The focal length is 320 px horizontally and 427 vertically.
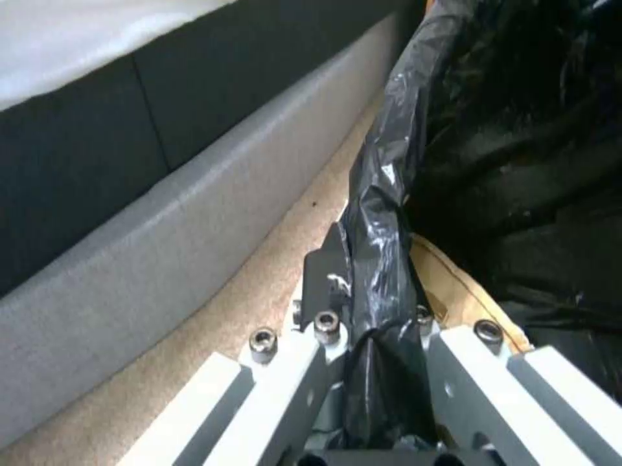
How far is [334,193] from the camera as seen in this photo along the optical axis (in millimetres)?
676

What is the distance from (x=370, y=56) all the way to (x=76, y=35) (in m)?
0.568

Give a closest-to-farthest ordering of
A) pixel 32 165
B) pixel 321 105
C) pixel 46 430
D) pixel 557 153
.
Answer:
pixel 557 153, pixel 32 165, pixel 46 430, pixel 321 105

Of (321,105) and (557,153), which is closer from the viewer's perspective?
(557,153)

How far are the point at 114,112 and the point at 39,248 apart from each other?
0.141m

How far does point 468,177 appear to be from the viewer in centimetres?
21.5

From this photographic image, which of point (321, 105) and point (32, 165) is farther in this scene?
point (321, 105)

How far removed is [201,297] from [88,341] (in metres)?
0.162

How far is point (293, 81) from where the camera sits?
529 millimetres

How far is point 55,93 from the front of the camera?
0.965 feet

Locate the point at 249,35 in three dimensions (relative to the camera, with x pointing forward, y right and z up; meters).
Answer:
(0.429, -0.081, 0.207)

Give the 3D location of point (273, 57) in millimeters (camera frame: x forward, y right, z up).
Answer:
(478, -52, 203)

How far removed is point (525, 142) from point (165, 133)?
1.242ft

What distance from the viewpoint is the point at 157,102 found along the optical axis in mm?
373

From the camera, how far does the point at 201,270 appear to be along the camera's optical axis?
50.9cm

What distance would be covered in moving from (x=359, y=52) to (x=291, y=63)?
20.3 centimetres

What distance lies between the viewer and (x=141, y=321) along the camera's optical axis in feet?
1.543

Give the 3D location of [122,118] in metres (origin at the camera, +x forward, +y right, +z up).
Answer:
(0.352, -0.208, 0.099)

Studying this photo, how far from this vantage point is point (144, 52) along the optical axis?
33.9 cm

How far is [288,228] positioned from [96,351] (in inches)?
13.58

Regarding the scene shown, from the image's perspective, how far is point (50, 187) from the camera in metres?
0.325

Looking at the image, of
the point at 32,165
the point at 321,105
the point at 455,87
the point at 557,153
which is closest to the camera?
the point at 455,87

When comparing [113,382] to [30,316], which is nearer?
[30,316]
